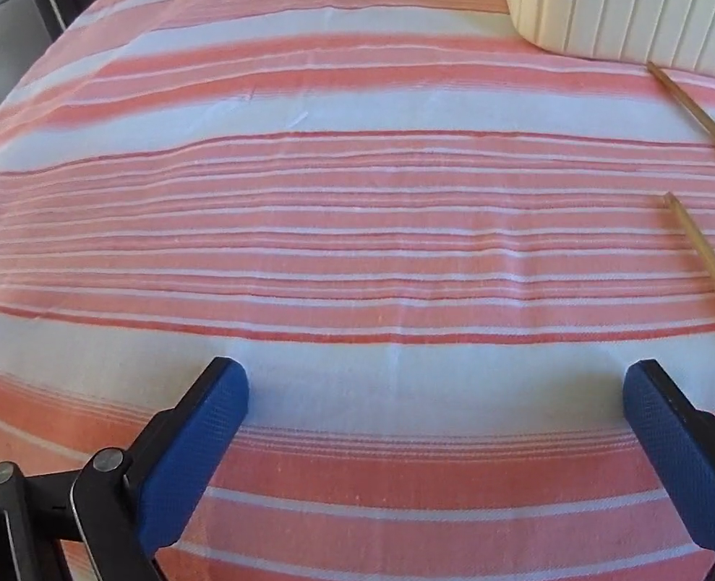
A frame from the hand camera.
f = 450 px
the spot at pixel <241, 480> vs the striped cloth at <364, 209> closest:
spot at pixel <241, 480>
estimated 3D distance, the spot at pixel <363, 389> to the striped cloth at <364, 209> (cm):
6
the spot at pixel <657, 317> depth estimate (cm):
11
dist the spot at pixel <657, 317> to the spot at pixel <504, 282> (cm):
5
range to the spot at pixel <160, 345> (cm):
13
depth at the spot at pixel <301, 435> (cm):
11
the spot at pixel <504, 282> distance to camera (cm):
12
